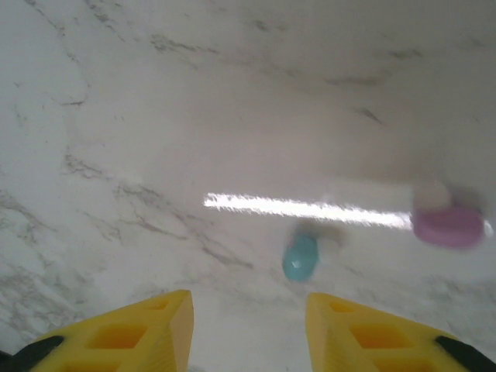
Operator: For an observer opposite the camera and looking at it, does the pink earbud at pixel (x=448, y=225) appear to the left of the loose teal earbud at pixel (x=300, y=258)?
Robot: yes
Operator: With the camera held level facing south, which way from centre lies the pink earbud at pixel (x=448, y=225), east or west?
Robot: west
